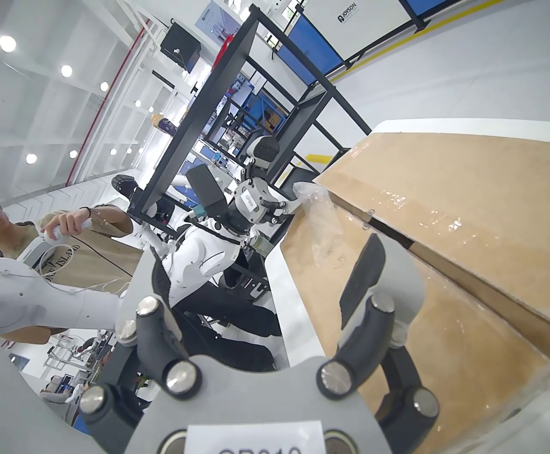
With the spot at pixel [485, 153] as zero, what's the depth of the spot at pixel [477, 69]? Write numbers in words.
one hundred centimetres

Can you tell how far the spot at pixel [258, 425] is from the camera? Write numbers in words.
five centimetres

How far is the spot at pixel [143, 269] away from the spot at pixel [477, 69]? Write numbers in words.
two hundred five centimetres

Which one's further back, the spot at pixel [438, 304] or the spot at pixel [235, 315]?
the spot at pixel [235, 315]

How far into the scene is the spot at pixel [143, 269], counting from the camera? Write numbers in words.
ten centimetres

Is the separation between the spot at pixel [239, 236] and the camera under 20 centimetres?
no

